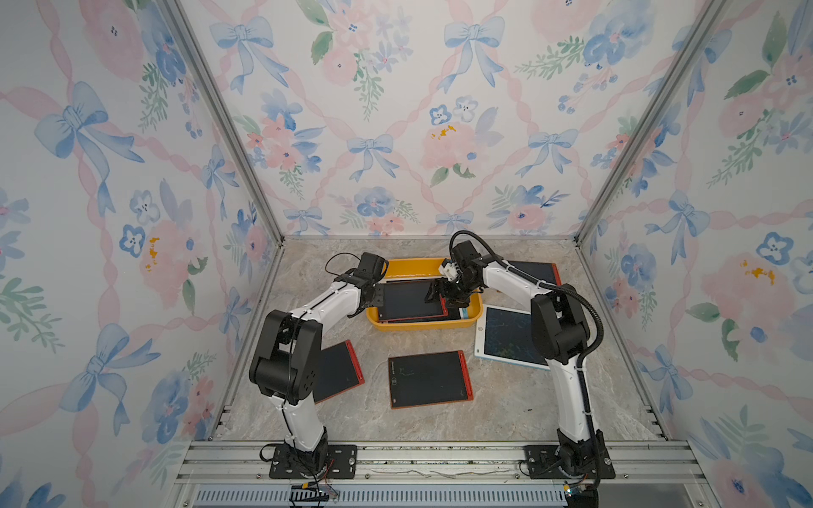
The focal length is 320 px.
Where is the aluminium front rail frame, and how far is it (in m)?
(388, 476), 0.744 m
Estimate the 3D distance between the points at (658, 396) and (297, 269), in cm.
118.0
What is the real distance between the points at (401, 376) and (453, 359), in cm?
15.9
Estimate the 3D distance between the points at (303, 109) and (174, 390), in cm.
78.5
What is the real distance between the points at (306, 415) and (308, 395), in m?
0.102
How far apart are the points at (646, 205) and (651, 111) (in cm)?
25.4
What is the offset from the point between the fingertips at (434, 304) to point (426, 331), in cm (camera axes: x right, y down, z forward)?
-2.6, 8.2, -2.0
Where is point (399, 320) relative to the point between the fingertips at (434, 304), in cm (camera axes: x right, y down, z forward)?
-11.2, 4.8, -2.0
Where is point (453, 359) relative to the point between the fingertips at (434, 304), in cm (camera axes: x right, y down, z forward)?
5.0, 15.4, -7.4
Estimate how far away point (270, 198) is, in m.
1.124
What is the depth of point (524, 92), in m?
0.862
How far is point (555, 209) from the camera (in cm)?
116.9
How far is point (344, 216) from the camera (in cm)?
119.5
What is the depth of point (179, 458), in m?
0.754
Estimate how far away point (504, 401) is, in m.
0.852
